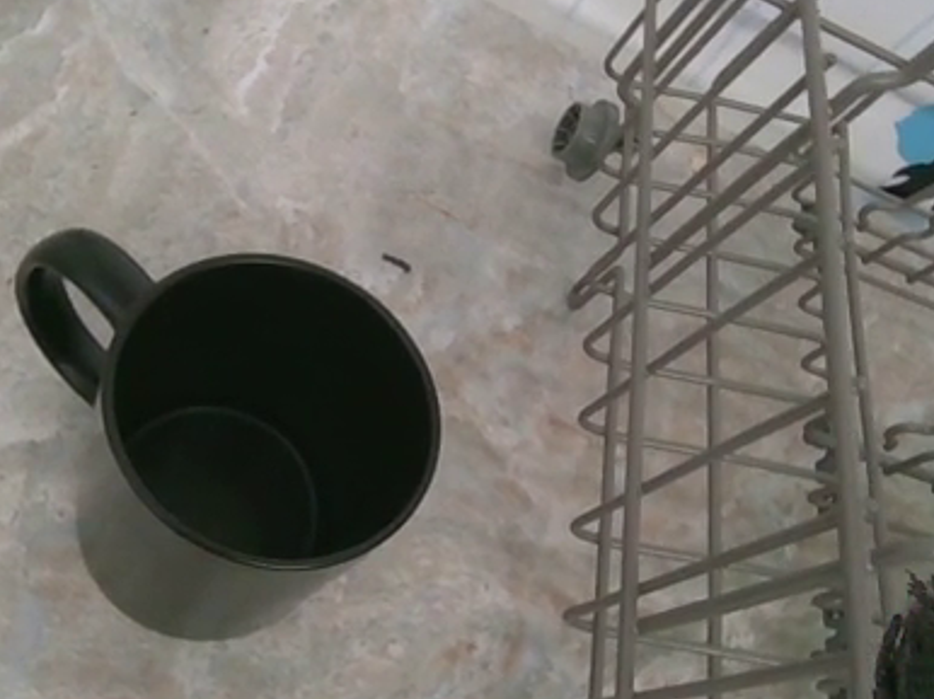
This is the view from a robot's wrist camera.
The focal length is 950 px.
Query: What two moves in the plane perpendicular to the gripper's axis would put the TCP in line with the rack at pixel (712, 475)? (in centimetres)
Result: 11.4 cm to the right and 14.9 cm down
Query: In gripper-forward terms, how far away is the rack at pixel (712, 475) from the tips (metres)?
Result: about 0.238 m
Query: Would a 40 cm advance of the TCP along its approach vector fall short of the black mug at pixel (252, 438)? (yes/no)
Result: no
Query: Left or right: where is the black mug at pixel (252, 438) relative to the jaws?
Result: left
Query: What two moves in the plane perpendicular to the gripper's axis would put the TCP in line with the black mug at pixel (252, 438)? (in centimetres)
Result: 5.7 cm to the left and 10.2 cm down
